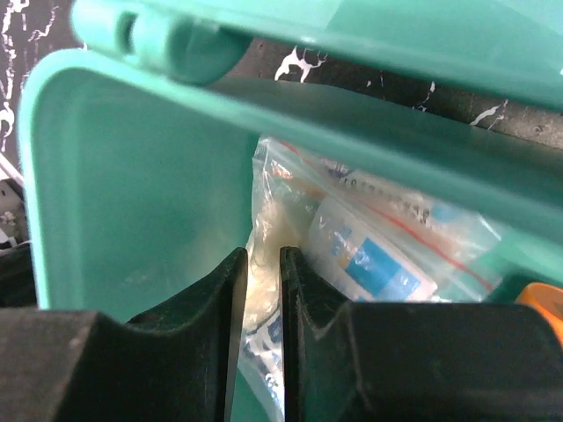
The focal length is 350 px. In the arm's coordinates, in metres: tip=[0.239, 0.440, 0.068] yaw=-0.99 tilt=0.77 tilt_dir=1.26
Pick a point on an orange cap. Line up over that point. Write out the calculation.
Orange cap: pixel (542, 296)
Where the gripper would land: (267, 250)
Gap right in the image: about 0.103 m
Gap up in the image: about -0.003 m
Image right, in the arm's axes = (cos(yaw), sin(yaw)) = (cos(-0.99), sin(-0.99)) = (0.549, -0.836)
Image up, in the arm's axes = (-sin(yaw), cos(yaw)) = (0.836, 0.549)
Move = gap right * image right + gap up * image up = 0.103 * (0.549, -0.836) + (-0.003) * (0.836, 0.549) = (0.054, -0.088) m
Goal = tip + move = (0.239, 0.440) + (0.054, -0.088) = (0.293, 0.352) m
Length of the move = sqrt(0.054^2 + (-0.088)^2) = 0.103 m
Lined up to begin with (within 0.02 m)? 0.103 >= 0.02, so no
